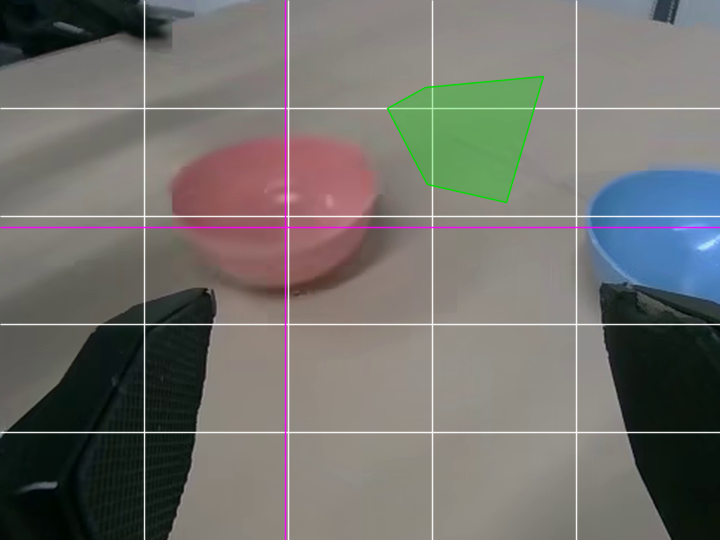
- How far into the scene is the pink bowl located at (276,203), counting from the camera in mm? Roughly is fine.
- 401 mm, roughly.
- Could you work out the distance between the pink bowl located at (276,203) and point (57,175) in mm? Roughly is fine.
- Estimated: 213 mm.
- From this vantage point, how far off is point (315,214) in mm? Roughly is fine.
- Depth: 404 mm.
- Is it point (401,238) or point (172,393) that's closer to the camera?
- Pretty sure it's point (172,393).
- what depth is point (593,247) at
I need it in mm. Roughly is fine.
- The depth is 291 mm.
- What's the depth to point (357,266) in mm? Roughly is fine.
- Close to 371 mm.
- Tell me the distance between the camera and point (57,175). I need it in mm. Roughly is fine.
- Estimated at 478 mm.
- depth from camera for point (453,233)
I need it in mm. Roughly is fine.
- Depth: 393 mm.
